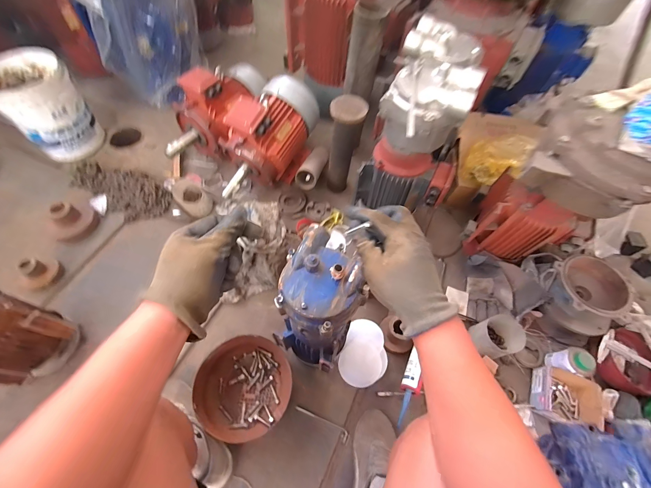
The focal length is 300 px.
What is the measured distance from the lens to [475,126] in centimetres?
122.7

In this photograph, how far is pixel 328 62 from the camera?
4.357 feet

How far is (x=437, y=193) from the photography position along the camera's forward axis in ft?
3.043

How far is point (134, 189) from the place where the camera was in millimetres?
1167

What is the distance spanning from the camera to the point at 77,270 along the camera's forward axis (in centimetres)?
105.9

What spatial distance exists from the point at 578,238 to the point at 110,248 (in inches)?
62.67

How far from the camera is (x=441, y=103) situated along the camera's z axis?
710 millimetres

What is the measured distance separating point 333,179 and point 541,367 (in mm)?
987

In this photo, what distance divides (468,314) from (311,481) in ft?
2.328

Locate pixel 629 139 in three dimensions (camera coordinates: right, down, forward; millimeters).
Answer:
(619, -214, 604)

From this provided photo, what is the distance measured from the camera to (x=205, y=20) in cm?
156.5

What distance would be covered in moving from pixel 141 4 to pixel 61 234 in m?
0.902

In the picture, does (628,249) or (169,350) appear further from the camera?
(628,249)

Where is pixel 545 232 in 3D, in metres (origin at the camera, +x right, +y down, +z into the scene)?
(0.672, -0.036, 0.905)

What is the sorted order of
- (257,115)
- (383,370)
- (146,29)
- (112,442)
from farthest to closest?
(146,29) → (257,115) → (383,370) → (112,442)

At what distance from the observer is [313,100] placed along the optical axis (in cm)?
124.4

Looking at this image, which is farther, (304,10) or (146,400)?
(304,10)

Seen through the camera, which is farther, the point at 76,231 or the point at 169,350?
the point at 76,231

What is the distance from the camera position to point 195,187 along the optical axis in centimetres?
118.0

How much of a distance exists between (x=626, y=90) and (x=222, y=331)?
126.8 cm

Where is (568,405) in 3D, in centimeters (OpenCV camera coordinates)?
(75.4, 50.1, 92.0)

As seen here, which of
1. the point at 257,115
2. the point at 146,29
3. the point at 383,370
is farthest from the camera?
the point at 146,29

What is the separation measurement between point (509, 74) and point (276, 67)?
60.06 inches
